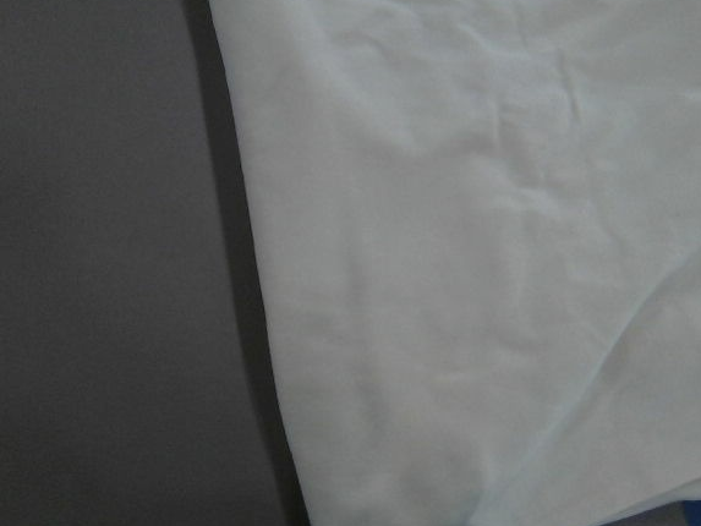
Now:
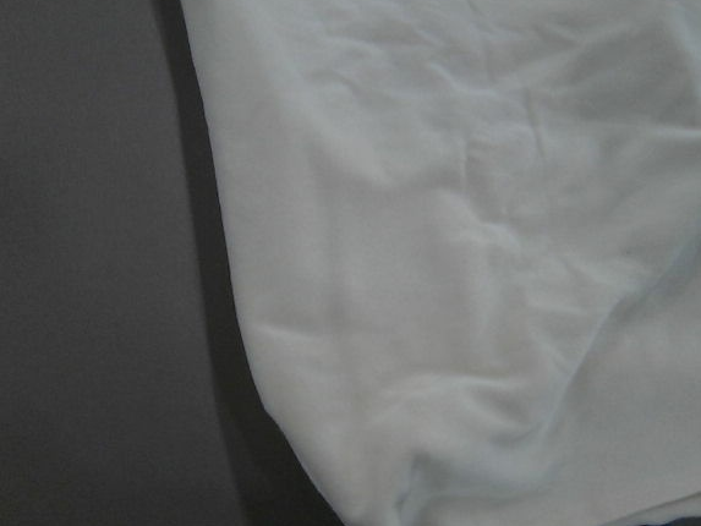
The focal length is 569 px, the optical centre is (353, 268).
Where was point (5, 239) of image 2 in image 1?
[24, 207]
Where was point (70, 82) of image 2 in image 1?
[88, 46]
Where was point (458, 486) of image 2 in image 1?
[497, 460]
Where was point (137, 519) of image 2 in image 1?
[164, 496]
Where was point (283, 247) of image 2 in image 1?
[311, 215]
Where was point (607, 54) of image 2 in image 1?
[642, 16]
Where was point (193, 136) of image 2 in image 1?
[216, 101]
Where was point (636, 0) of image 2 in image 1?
out of view
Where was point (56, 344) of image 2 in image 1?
[78, 315]
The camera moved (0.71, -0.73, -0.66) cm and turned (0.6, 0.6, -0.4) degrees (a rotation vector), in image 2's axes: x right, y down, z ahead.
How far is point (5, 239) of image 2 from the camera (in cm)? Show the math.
Match in image 1: (24, 207)
Lens distortion: small
With the camera's turn undone = (24, 207) rotated by (-0.6, -0.6, 0.4) degrees = (17, 210)
Shift in y = 210 - 239 = -29 px
Pixels from centre = 210 - 268 = -58 px
Depth = (focal length * move down - pixels from centre * move ahead) / shift = (569 * (-0.73) - (-58) * (-0.66)) / (-29) = (-415.37 - 38.28) / (-29) = -453.65 / (-29) = 15.6 cm
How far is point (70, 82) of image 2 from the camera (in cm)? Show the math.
Match in image 1: (88, 46)
Lens distortion: small
With the camera's turn undone = (88, 46) rotated by (-0.6, -0.6, 0.4) degrees = (83, 50)
Shift in y = 50 - 82 = -32 px
Pixels from centre = 50 - 268 = -218 px
Depth = (focal length * move down - pixels from centre * move ahead) / shift = (569 * (-0.73) - (-218) * (-0.66)) / (-32) = (-415.37 - 143.88) / (-32) = -559.25 / (-32) = 17.5 cm
